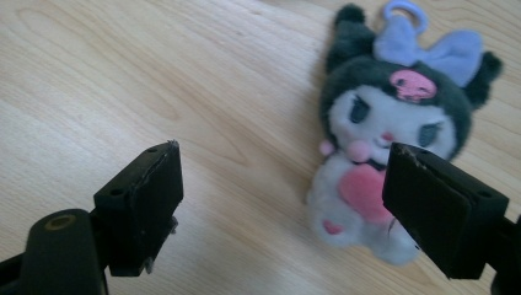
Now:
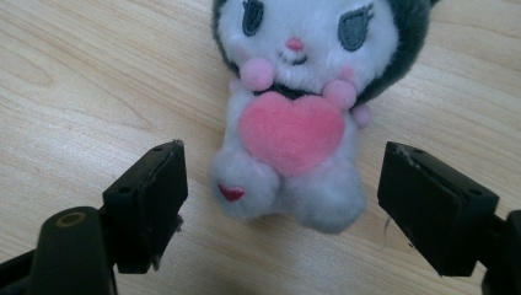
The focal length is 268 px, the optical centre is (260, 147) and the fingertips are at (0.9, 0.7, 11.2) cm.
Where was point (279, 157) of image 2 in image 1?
[371, 211]
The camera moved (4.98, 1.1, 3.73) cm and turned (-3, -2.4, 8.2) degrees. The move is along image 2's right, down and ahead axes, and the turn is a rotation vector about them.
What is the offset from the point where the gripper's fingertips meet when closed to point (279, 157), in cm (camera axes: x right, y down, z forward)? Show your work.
Match in image 1: (371, 211)
Lens distortion: small
Without the rotation = (371, 211) rotated by (3, 2.4, -8.2) degrees = (390, 180)
Shift in x = 390 - 279 = 111 px
Pixels from centre = 390 - 260 = 130 px
Depth = (focal length × move right - pixels from centre × move ahead) / shift = (268 × 4.98 - 130 × 3.73) / 111 = (1334.64 - 484.9) / 111 = 849.74 / 111 = 7.7 cm
Right of the camera = (x - centre x) × depth / focal length = (279 - 260) × 7.7 / 268 = 0.5 cm
Down from the camera = (y - centre y) × depth / focal length = (157 - 147) × 7.7 / 268 = 0.3 cm
From the fingertips = (right, down, depth) - fingertips = (0.5, 0.3, 7.7) - (0.9, 0.7, 11.2) = (-0.4, -0.4, -3.5) cm
Would closing now pinch that exact spot? maybe
